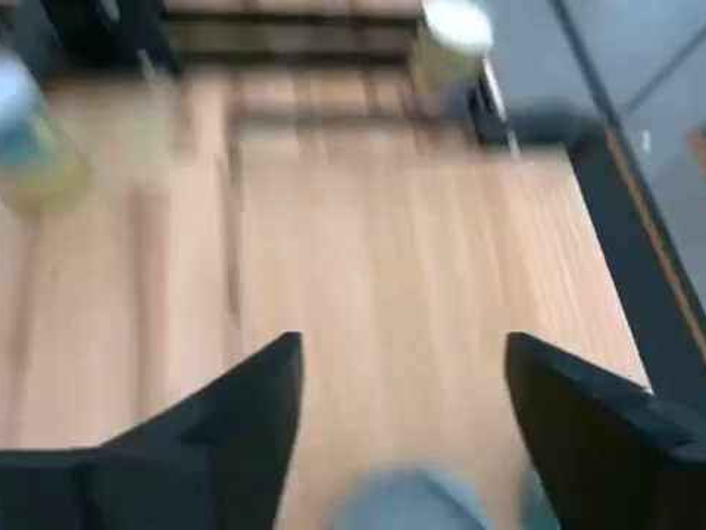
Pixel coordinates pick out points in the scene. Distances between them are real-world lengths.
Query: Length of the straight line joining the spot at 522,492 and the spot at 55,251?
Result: 14.3 inches
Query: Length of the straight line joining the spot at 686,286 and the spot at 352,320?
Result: 63.6 inches
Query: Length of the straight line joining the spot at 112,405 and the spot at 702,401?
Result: 60.4 inches
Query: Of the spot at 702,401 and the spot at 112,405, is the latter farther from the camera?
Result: no
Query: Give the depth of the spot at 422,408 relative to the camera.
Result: 8.5 inches
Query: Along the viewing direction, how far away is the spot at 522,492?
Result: 8.1 inches
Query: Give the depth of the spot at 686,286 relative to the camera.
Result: 57.5 inches
